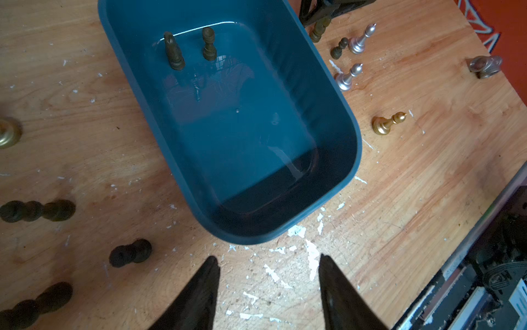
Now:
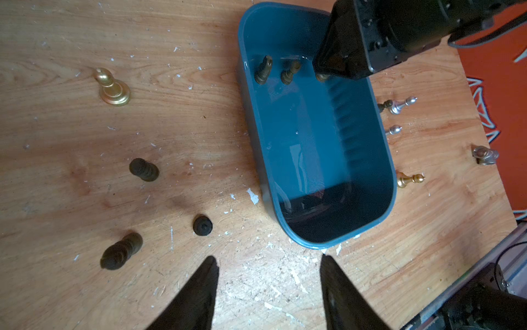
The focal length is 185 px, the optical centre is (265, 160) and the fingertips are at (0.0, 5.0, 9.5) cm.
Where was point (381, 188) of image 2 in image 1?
[345, 141]
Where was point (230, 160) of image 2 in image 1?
[161, 166]
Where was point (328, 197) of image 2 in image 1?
[296, 171]
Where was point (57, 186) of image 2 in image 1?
out of view
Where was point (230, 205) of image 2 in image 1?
[172, 216]
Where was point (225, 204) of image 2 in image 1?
[166, 218]
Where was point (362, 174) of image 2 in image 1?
[325, 133]
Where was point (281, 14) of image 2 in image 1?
out of view
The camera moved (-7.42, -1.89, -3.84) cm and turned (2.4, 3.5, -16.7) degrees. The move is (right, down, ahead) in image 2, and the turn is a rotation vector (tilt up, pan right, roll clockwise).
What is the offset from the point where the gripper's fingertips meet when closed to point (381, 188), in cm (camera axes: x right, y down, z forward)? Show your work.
In image 1: (345, 141)
Lens distortion: small
With the camera's turn undone = (345, 141) rotated by (-2.4, -3.5, 16.7) degrees = (333, 171)
Parallax in x = 333 - 381 = -48 px
Pixels from centre = 333 - 265 = 68 px
Depth = (focal length * move right - pixels from centre * move ahead) / parallax = (185 * (-7.42) - 68 * (-3.84)) / (-48) = (-1372.7 - (-261.12)) / (-48) = -1111.58 / (-48) = 23.2 cm
Right of the camera: about 14.6 cm
Down from the camera: about 3.3 cm
From the fingertips = (right, down, depth) - fingertips = (14.6, 3.3, 23.2) - (0.0, 5.0, 9.5) = (14.6, -1.7, 13.7) cm
Between the fingers? no
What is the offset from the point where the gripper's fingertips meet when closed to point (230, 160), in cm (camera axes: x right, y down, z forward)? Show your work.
In image 1: (161, 166)
Lens distortion: small
With the camera's turn undone = (161, 166) rotated by (-2.4, -3.5, 16.7) degrees = (148, 141)
Parallax in x = 148 - 230 = -82 px
Pixels from centre = 148 - 265 = -117 px
Depth = (focal length * move right - pixels from centre * move ahead) / parallax = (185 * (-7.42) - (-117) * (-3.84)) / (-82) = (-1372.7 - 449.28) / (-82) = -1821.98 / (-82) = 22.2 cm
Right of the camera = (x - centre x) * depth / focal length = (230 - 265) * 22.2 / 185 = -4.2 cm
Down from the camera = (y - centre y) * depth / focal length = (160 - 160) * 22.2 / 185 = 0.0 cm
From the fingertips = (right, down, depth) - fingertips = (-4.2, 0.0, 22.2) - (0.0, 5.0, 9.5) = (-4.2, -5.0, 12.7) cm
Between the fingers? no
